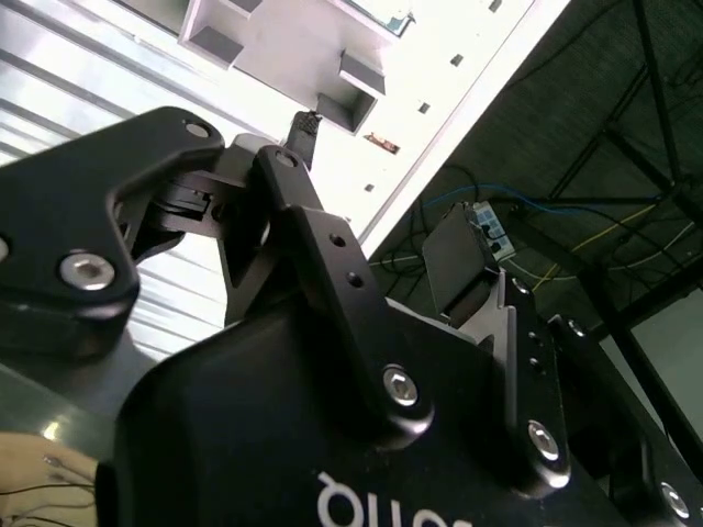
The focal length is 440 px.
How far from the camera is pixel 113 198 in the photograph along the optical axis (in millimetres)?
75

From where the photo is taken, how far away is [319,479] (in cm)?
6.0

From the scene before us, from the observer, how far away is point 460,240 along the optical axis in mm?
149

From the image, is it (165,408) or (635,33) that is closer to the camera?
(165,408)

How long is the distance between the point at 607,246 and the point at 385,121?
1333 mm

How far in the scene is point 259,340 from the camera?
0.07m

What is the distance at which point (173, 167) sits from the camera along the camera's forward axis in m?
0.09

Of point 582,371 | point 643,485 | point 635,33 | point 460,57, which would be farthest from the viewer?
point 635,33

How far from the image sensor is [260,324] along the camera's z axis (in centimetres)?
7.7

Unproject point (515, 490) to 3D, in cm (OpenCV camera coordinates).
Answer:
(2.9, 3.9, 7.4)

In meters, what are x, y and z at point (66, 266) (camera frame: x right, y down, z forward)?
(-0.040, 0.001, 0.061)

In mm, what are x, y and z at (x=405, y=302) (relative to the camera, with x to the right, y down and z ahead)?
(207, 148, 1594)

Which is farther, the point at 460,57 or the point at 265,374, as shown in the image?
the point at 460,57

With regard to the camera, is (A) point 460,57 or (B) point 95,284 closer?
(B) point 95,284

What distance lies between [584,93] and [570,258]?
20.70 inches

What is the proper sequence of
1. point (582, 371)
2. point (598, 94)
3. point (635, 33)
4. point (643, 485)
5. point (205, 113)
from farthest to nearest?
point (598, 94) > point (635, 33) > point (205, 113) > point (582, 371) > point (643, 485)

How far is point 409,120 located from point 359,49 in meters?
0.07

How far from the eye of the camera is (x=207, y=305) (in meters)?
0.47

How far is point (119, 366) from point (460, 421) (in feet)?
0.19

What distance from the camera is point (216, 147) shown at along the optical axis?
10.3 cm

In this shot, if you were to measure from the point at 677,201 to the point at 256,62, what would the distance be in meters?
0.97

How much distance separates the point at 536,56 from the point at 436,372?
117.3 cm

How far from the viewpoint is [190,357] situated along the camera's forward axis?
0.07 meters
